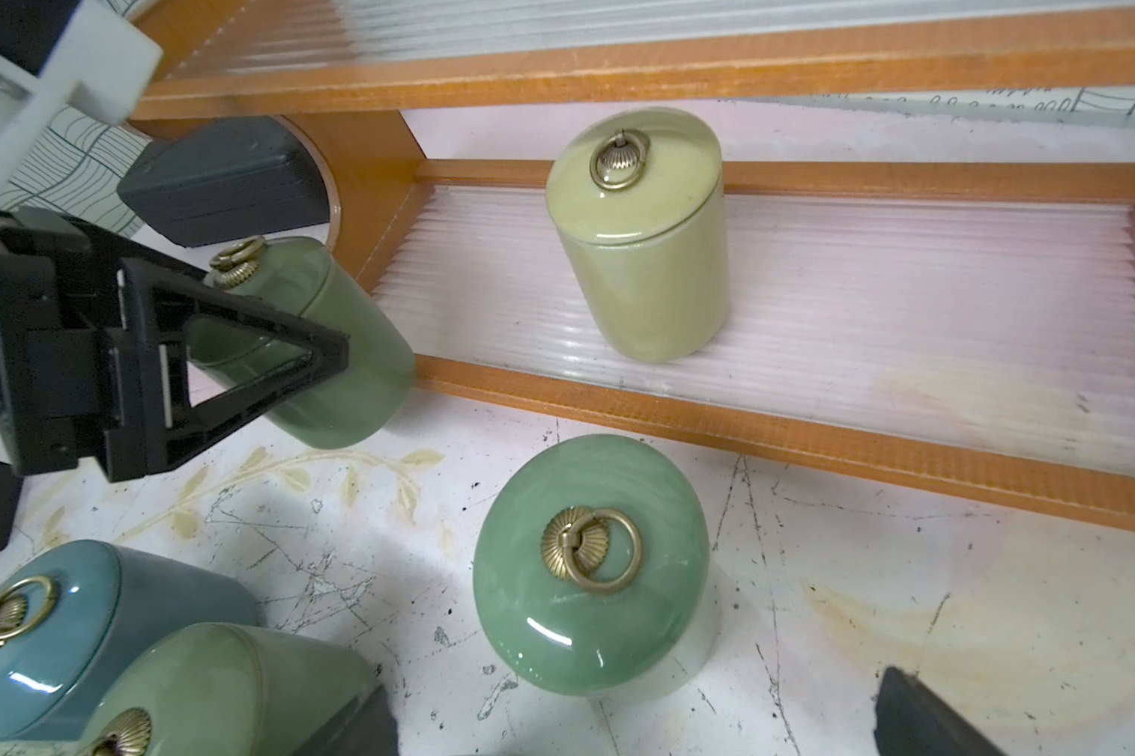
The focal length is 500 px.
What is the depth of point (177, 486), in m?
0.339
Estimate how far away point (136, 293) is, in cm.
15.8
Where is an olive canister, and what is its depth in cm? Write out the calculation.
Location: (636, 178)
Opposite edges: (561, 240), (725, 230)
Span in pixels = sqrt((725 - 561)^2 + (240 - 230)^2) = 164 px
True span ≈ 7.2 cm
Distance from the camera = focal length * true span / span in pixels = 500 * 7.2 / 164 = 22.0 cm
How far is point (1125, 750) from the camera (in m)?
0.176
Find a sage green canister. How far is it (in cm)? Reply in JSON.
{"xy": [222, 699], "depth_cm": 17.3}
